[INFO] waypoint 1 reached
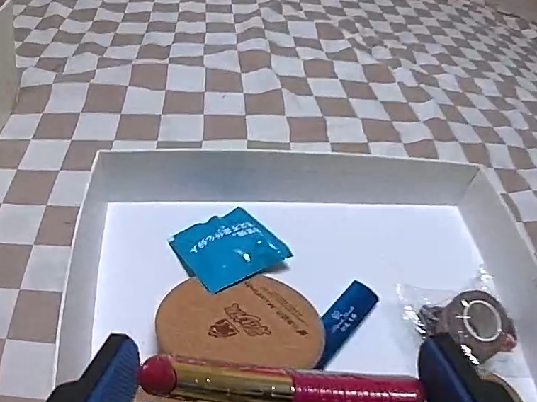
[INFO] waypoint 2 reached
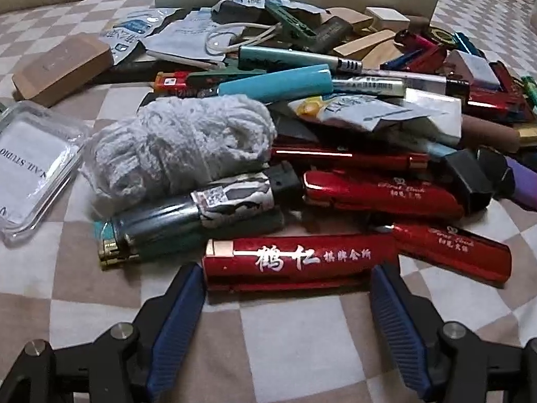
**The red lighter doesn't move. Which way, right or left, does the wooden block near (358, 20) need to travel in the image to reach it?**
left

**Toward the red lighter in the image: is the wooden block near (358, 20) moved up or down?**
down

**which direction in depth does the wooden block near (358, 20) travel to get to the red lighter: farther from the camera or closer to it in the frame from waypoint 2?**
closer

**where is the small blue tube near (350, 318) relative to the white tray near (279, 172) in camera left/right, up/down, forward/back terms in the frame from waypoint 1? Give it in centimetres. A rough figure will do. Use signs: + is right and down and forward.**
(4, 10, -5)

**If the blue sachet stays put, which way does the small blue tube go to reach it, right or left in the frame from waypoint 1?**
left

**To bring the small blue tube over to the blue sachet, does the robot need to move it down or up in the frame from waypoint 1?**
up

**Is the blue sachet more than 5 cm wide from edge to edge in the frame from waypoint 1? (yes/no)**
Yes

